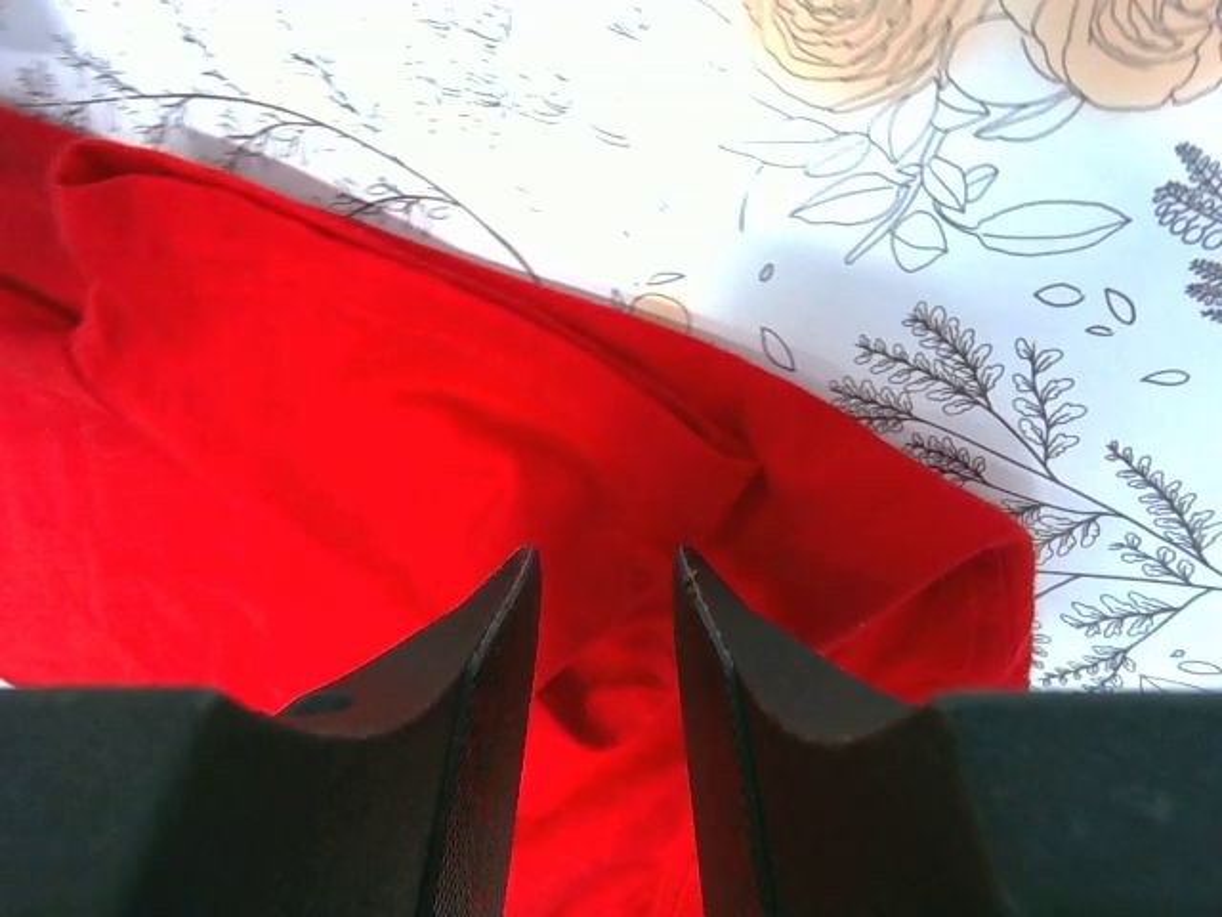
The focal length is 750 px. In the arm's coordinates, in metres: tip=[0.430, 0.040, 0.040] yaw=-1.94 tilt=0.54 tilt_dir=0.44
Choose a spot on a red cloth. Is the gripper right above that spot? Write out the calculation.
Red cloth: at (287, 421)
Spot straight below the gripper: (631, 527)
Error right in the picture ≈ -0.097 m
Error up in the picture ≈ 0.006 m
Picture right, in the arm's axes = (cos(yaw), sin(yaw)) = (cos(-1.94), sin(-1.94)) = (-0.361, -0.933)
Picture up, in the arm's axes = (-sin(yaw), cos(yaw)) = (0.933, -0.361)
Move = error right * picture right + error up * picture up = -0.097 * (-0.361, -0.933) + 0.006 * (0.933, -0.361) = (0.041, 0.088) m
New position = tip + move = (0.430, 0.040) + (0.041, 0.088) = (0.471, 0.128) m
Distance to move = sqrt(0.041^2 + 0.088^2) = 0.097 m
Lined up (within 0.02 m)? 0.097 >= 0.02, so no
